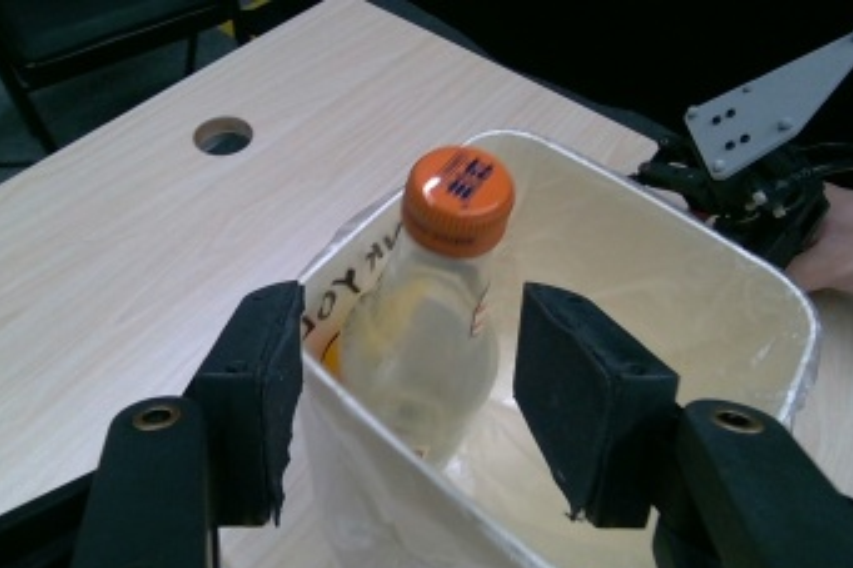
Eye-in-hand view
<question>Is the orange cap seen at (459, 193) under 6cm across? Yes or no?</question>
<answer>Yes.</answer>
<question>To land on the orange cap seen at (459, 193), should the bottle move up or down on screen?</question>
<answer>Up.</answer>
